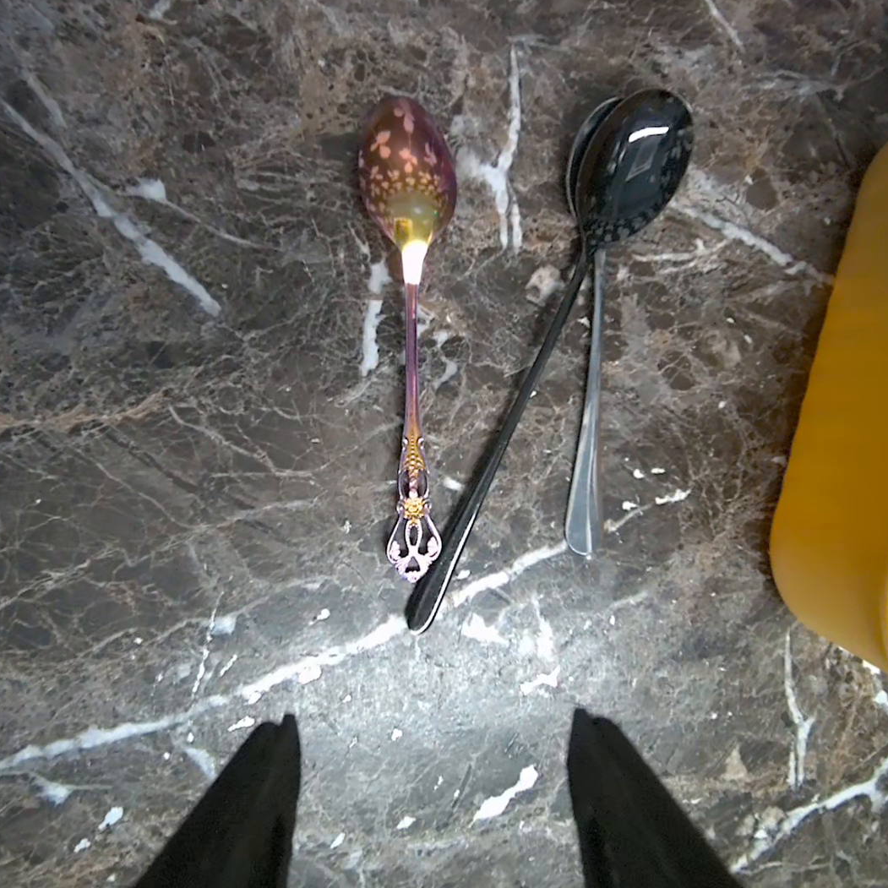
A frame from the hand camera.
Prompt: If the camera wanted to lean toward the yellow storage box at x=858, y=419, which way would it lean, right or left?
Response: right

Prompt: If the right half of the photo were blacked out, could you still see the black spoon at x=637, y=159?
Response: no

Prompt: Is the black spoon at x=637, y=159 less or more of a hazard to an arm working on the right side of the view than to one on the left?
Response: more

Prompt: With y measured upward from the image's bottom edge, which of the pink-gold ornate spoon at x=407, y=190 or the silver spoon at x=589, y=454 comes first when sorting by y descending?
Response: the pink-gold ornate spoon

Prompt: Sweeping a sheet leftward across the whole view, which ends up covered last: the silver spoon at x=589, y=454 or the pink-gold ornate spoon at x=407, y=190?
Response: the pink-gold ornate spoon

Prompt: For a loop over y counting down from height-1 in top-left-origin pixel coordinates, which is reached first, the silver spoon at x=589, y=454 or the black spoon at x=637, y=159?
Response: the silver spoon

